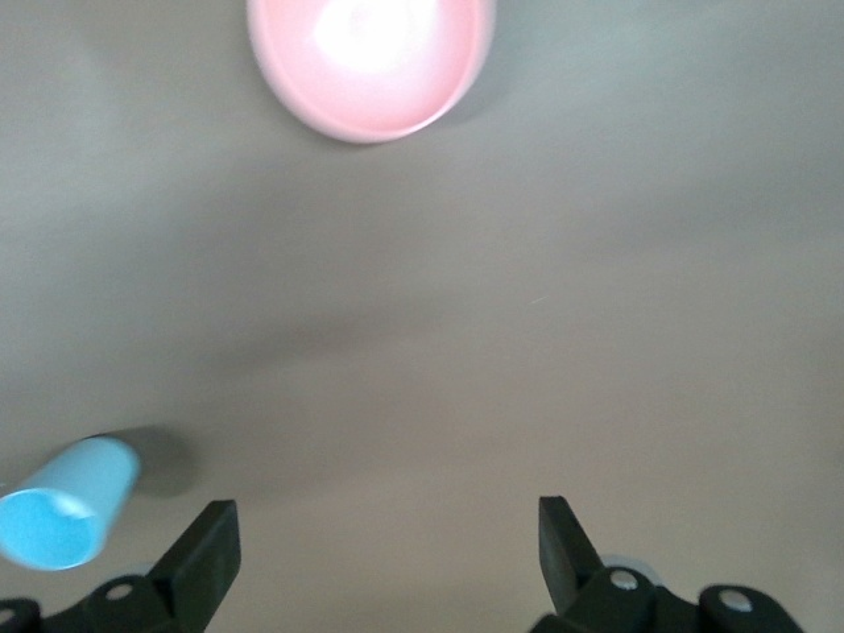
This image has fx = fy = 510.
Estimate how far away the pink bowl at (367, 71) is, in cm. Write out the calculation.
True span ≈ 12.8 cm
Edges: (263, 71), (478, 71)
Span in the image = 478 - 263 = 215 px
Depth = focal length * true span / span in the image = 510 * 12.8 / 215 = 30.4 cm
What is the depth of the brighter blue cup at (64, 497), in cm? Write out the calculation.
True span ≈ 7.4 cm
Edges: (42, 468), (103, 547)
Span in the image = sqrt((103 - 42)^2 + (547 - 468)^2) = 100 px
Depth = focal length * true span / span in the image = 510 * 7.4 / 100 = 37.7 cm
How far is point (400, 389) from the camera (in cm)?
44.1
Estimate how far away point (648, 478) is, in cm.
48.9
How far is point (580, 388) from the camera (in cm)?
44.8
